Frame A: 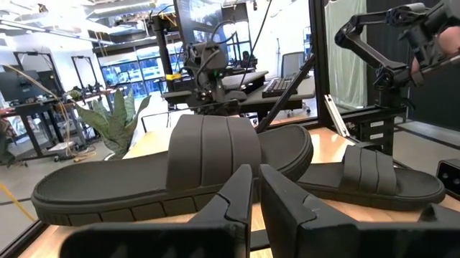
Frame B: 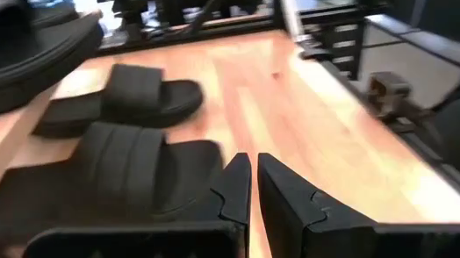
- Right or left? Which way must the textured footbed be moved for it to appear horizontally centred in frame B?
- right
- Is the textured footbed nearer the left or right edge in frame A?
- right
